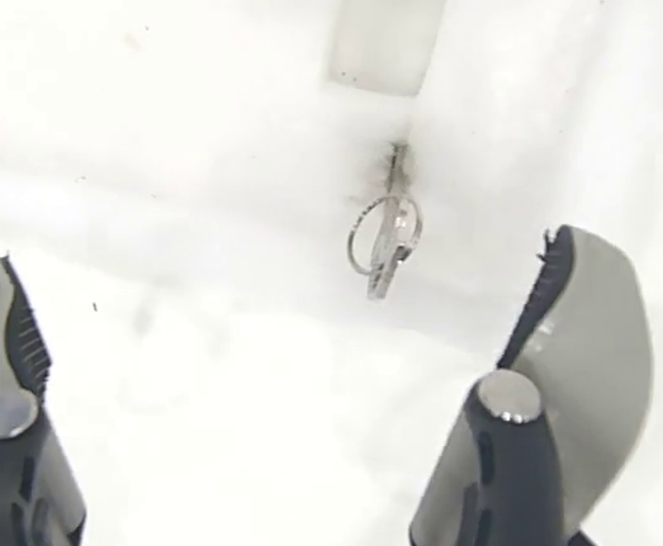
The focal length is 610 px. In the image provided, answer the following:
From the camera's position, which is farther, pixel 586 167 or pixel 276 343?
pixel 276 343

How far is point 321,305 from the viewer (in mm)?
206

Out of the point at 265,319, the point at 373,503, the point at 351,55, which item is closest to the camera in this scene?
the point at 351,55

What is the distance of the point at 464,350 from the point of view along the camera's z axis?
0.672 ft

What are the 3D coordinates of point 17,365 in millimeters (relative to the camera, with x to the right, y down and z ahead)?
(-55, 16, 100)

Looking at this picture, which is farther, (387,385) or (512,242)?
(387,385)

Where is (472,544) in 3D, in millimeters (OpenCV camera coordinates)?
(16, 33, 74)

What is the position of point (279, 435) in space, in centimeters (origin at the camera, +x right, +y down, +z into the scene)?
(-2.1, 6.2, 23.1)

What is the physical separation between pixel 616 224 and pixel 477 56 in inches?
2.92

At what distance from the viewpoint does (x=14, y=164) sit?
16.6 cm

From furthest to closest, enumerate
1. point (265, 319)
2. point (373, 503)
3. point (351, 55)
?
point (373, 503), point (265, 319), point (351, 55)

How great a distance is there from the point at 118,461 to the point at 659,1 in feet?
0.801

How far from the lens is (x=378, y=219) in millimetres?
155

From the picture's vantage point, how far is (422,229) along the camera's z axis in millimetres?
156

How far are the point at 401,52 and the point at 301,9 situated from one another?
26 millimetres

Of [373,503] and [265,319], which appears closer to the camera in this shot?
[265,319]

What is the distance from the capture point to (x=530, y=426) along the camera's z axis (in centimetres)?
8.5

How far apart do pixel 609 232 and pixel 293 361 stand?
11.0cm

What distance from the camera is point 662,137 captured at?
6.64 inches

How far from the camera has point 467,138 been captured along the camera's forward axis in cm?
14.3

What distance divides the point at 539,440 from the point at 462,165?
79 millimetres

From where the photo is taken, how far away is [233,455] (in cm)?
23.9

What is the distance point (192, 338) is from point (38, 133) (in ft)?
0.305
